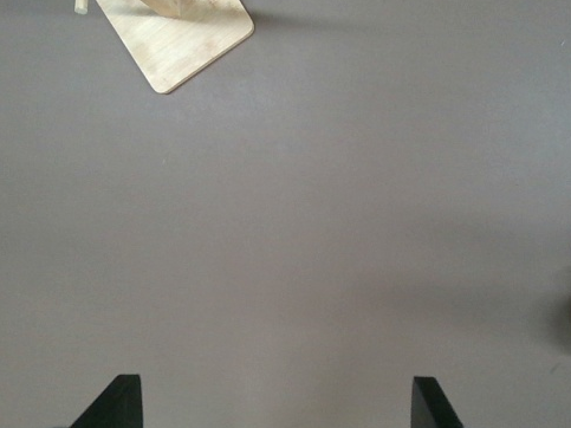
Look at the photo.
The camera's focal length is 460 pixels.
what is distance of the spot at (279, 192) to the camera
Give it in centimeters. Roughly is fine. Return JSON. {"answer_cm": 64}
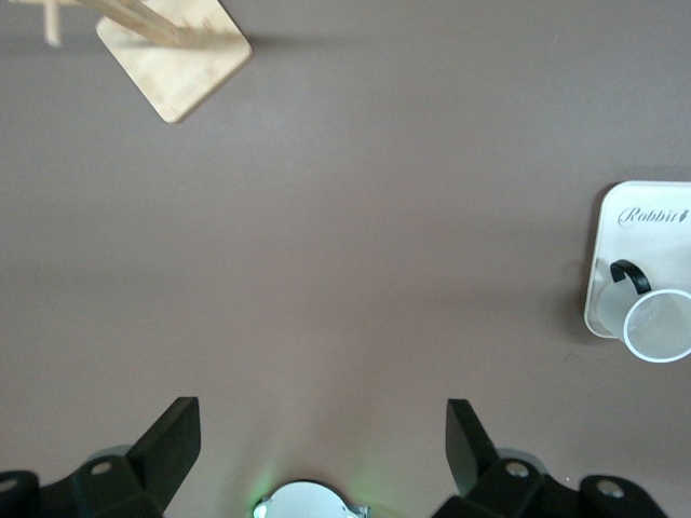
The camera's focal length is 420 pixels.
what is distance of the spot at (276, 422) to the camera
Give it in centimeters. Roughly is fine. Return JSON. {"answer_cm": 69}
